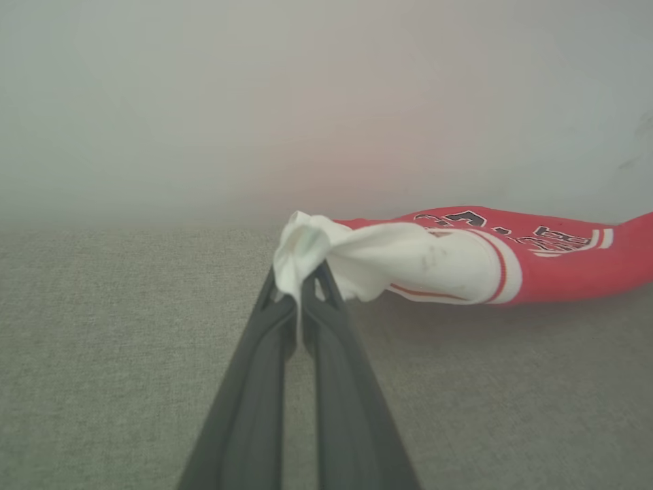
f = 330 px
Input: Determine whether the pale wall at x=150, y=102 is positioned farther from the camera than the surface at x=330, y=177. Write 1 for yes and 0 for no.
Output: 0
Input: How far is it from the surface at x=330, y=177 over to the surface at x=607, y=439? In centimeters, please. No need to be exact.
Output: My estimate is 35 cm.
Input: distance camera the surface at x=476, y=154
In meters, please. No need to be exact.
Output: Approximately 0.43 m.
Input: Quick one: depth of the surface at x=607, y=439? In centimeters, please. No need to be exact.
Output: Looks like 19 cm.
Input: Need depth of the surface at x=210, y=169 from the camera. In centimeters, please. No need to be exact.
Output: About 40 cm.
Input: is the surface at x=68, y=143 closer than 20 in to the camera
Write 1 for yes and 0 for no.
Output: 1
